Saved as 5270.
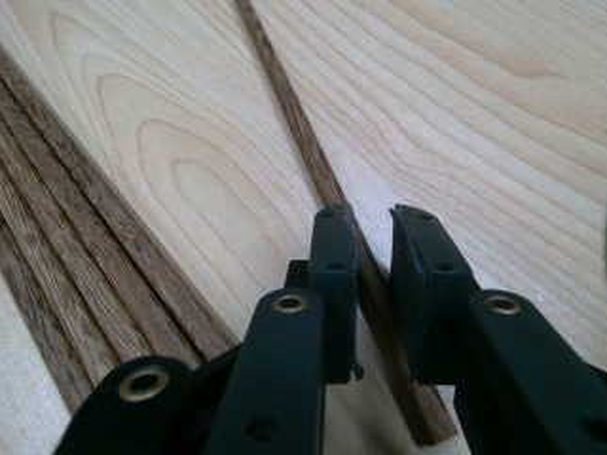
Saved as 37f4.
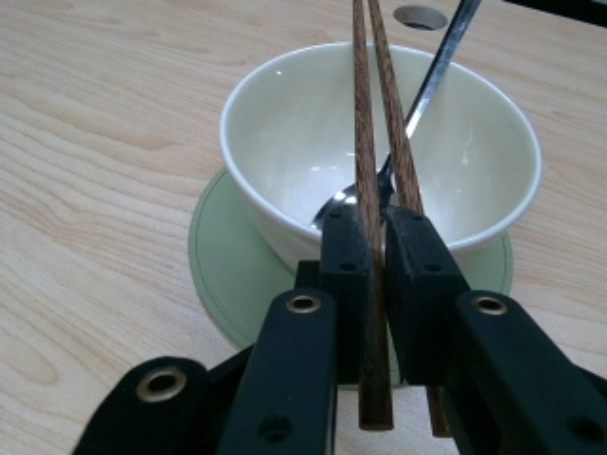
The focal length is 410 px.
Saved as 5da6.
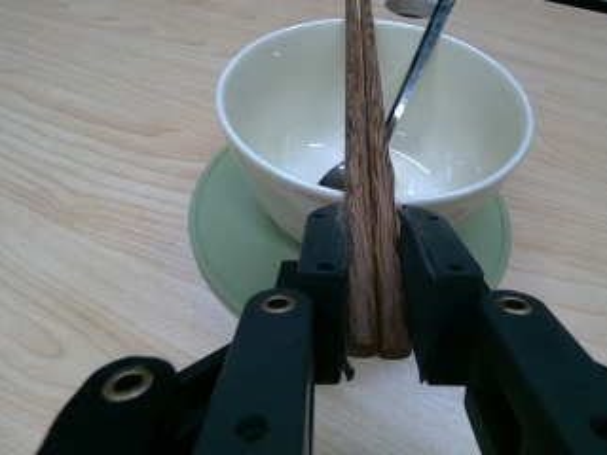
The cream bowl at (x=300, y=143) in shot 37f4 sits 20.5 centimeters from the camera.
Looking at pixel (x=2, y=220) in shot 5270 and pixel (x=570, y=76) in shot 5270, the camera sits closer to pixel (x=2, y=220) in shot 5270.
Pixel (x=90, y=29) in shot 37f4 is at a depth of 33.5 centimeters.
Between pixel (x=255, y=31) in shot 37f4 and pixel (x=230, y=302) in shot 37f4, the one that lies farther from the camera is pixel (x=255, y=31) in shot 37f4.
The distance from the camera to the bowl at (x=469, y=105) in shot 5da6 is 18.5 centimeters.
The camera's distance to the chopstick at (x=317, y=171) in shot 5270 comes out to 12.9 centimeters.
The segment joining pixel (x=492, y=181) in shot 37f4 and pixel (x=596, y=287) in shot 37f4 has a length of 8.3 centimeters.
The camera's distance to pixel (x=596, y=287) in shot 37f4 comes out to 19.1 centimeters.
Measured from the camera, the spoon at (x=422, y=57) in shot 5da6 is 18.6 centimeters away.
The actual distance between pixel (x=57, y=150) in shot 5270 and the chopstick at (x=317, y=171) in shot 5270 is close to 8.2 centimeters.
